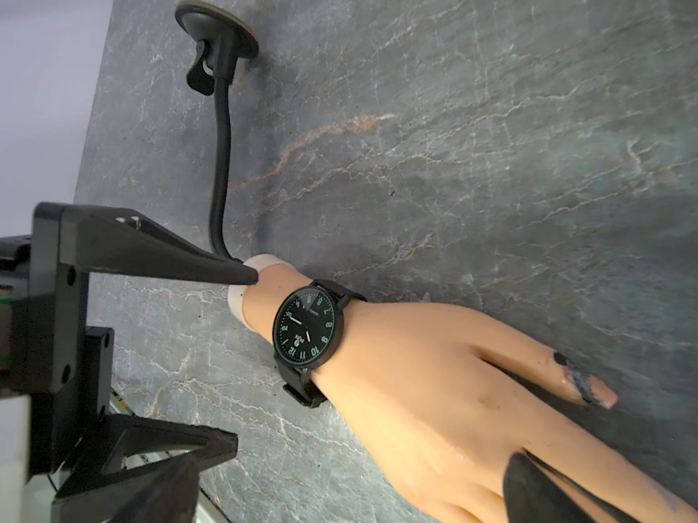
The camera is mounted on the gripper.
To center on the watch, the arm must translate left.
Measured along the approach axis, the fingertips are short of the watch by 3.5 inches.
